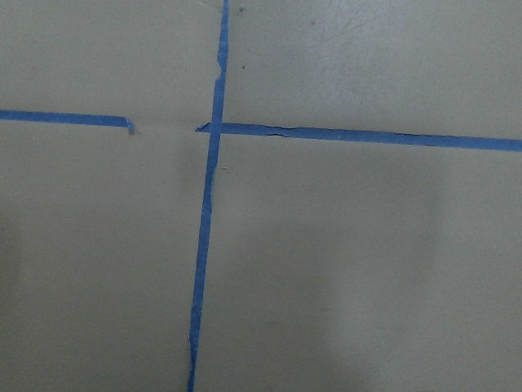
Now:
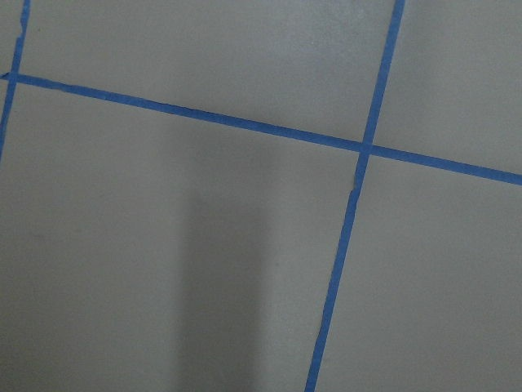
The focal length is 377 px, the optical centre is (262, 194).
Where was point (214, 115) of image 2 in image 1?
[488, 143]
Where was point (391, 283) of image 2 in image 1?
out of view
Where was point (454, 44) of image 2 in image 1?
out of view
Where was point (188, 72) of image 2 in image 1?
[445, 94]
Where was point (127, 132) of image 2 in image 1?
[375, 177]
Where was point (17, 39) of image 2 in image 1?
[216, 82]
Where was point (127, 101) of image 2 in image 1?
[370, 139]
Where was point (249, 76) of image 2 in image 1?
out of view
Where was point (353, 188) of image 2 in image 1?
out of view
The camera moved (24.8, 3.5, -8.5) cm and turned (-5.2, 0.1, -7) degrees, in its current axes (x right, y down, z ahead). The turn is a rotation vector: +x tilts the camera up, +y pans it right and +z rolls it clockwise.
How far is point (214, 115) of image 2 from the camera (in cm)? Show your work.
Match in image 1: (488, 143)
Lens distortion: small
Corrected for the turn = (488, 143) rotated by (5.2, -0.1, 7) degrees = (497, 136)
Parallax in x = 497 - 214 = 283 px
Pixels from centre = 497 - 262 = 235 px
Depth = (focal length * move right - pixels from centre * move ahead) / parallax = (377 * 24.8 - 235 * (-8.5)) / 283 = (9349.6 - (-1997.5)) / 283 = 11347.1 / 283 = 40.1 cm
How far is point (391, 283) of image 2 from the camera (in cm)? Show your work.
Match in image 1: out of view, so can't triangulate
Depth ~ 38.6 cm
